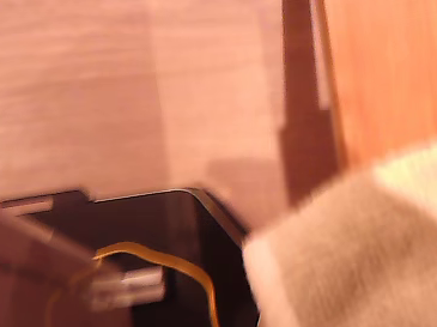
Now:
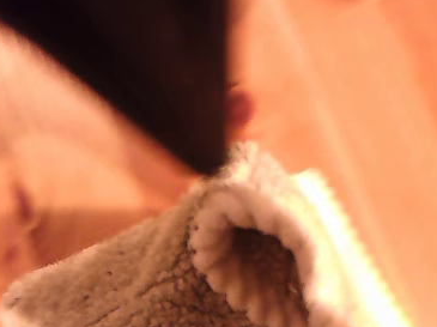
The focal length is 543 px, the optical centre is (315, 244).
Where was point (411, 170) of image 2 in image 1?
out of view
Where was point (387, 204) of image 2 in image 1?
out of view
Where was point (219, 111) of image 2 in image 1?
moved
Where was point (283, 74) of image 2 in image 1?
out of view
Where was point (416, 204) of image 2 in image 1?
out of view
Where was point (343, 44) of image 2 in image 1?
out of view
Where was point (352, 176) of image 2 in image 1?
out of view
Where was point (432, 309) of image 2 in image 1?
out of view
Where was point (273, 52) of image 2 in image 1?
out of view
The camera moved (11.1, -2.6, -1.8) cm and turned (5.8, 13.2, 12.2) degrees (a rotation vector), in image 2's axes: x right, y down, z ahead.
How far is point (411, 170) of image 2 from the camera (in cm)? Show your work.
Same point in image 1: out of view, so can't triangulate
Estimated depth ≈ 26.0 cm
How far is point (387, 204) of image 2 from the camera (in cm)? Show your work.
Same point in image 1: out of view, so can't triangulate
Estimated depth ≈ 25.2 cm
